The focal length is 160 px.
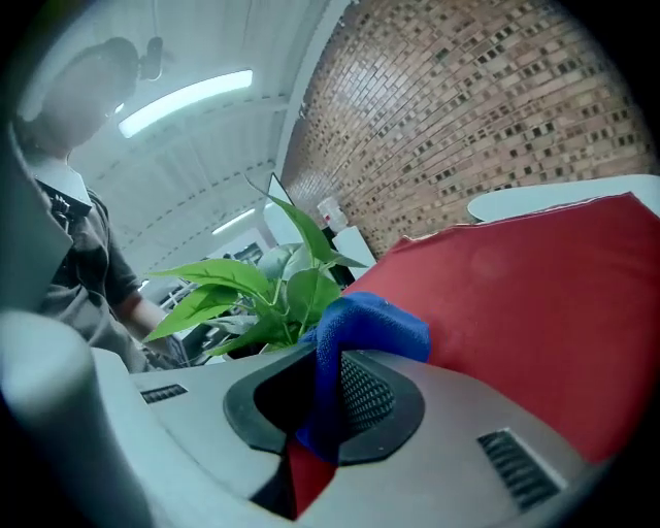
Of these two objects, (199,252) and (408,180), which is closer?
(408,180)

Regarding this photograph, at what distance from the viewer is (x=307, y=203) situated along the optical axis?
304.1 cm

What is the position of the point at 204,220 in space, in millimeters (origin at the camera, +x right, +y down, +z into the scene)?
(-3461, -1214, 3625)

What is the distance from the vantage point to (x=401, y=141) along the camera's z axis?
107.5 cm

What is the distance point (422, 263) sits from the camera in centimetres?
33.9

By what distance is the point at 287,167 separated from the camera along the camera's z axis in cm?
282.9

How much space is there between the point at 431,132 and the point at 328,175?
4.885ft

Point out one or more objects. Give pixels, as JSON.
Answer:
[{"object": "blue cloth", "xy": [363, 328]}]

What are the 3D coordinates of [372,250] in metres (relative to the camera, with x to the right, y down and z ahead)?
(0.667, -0.201, 2.285)

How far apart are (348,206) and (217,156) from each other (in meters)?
2.519

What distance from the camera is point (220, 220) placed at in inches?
165.67

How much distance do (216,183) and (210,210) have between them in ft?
3.505

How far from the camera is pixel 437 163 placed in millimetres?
963

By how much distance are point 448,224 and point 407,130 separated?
87.9 cm

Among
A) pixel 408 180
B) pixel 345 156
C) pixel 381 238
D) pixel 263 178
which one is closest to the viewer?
pixel 408 180

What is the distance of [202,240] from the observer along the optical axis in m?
4.353

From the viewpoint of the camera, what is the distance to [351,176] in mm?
1785

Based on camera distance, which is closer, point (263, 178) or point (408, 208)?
point (408, 208)
